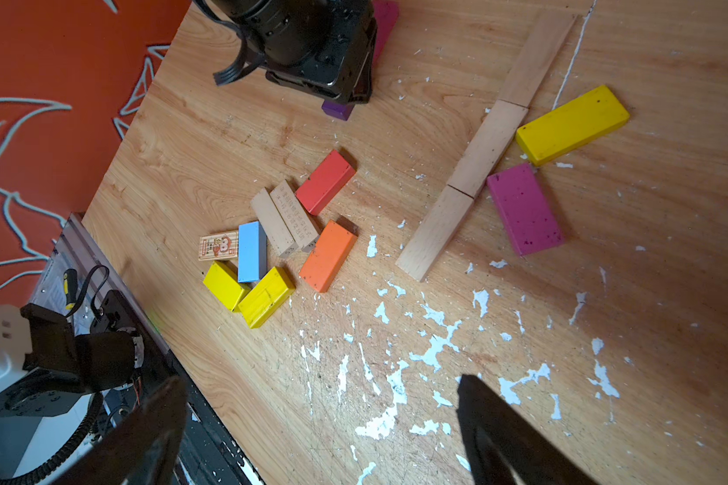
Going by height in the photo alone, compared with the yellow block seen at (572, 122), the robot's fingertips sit lower.
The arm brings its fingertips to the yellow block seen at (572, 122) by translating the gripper 0.181 metres right, 0.056 metres up and 0.162 metres forward.
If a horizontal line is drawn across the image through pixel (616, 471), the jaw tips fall above it.
